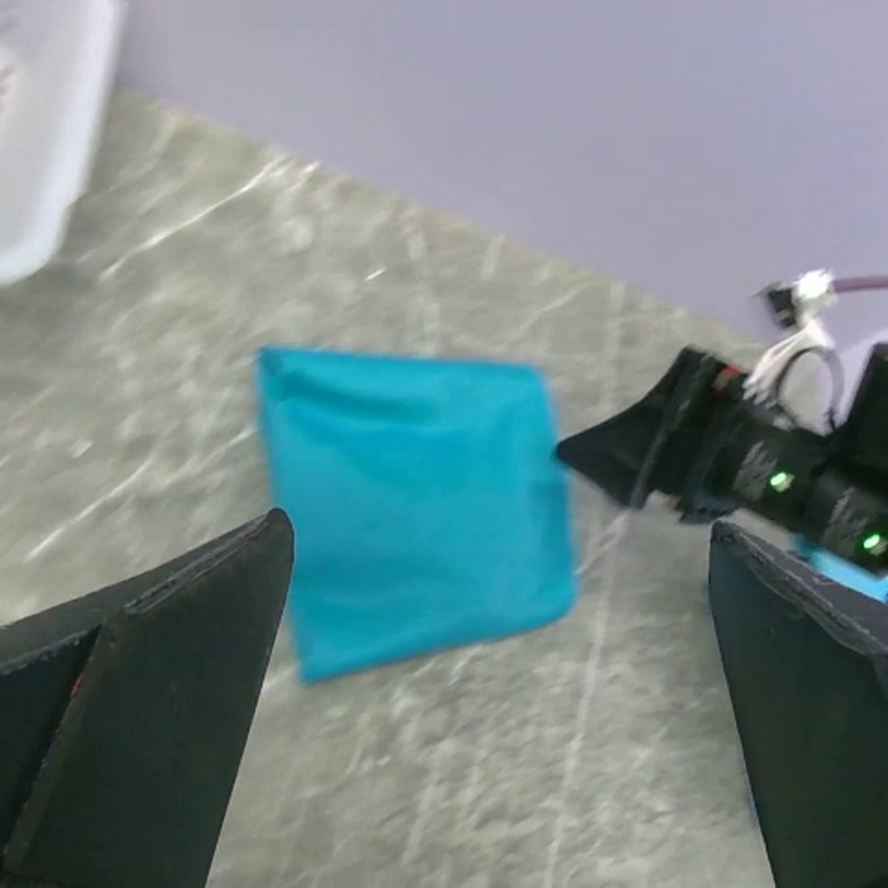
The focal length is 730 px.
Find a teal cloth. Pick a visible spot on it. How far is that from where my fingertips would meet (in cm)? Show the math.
Where the fingertips would meet: at (497, 534), depth: about 14.9 cm
Teal cloth: at (420, 481), depth: about 49.5 cm
Forward = object depth - fingertip depth = 49.5 - 14.9 = 34.6 cm
Right of the fingertips: about -6.6 cm
Down from the fingertips: about 0.5 cm
Total distance = sqrt(forward^2 + right^2 + down^2) = sqrt(34.6^2 + (-6.6)^2 + 0.5^2) = 35.2 cm
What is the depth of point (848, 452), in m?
0.382
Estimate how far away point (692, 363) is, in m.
0.409
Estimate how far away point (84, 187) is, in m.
0.462
